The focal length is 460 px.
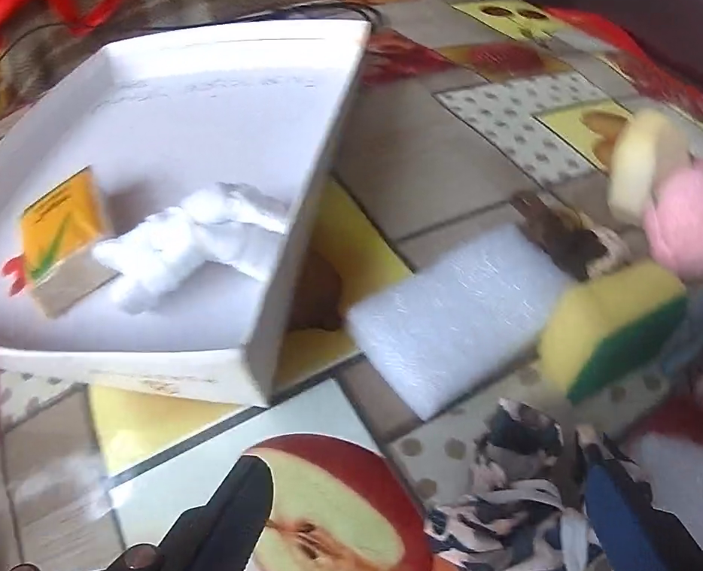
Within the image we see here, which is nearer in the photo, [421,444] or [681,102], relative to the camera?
[421,444]

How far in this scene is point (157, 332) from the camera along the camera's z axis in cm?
19.1

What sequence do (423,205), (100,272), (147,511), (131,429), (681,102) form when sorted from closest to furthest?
(147,511) → (131,429) → (100,272) → (423,205) → (681,102)

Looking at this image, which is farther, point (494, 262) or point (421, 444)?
point (494, 262)

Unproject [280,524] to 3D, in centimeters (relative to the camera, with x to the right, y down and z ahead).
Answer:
(-2.7, 7.9, 14.1)

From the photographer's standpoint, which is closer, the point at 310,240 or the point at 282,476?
the point at 282,476

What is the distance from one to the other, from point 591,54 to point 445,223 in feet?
1.082

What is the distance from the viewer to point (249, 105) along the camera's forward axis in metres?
0.312

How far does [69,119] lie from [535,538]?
1.392 ft

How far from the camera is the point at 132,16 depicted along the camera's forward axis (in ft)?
1.632

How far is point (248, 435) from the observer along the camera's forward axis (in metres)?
0.163

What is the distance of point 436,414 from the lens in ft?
0.541

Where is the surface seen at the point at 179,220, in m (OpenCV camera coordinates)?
(-0.069, -0.027, 0.176)

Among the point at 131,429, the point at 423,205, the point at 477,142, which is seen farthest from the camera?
the point at 477,142

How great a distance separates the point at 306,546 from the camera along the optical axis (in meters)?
0.135

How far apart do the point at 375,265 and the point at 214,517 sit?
15.0cm

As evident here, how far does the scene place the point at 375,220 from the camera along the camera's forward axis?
0.235m

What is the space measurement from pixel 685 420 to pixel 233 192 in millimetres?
213

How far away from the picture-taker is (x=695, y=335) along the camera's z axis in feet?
0.460

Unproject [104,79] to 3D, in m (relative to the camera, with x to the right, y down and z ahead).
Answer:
(-0.234, -0.195, 0.356)

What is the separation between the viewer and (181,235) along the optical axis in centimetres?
17.4

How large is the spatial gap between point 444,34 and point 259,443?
0.418m

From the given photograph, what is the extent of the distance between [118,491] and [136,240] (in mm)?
97
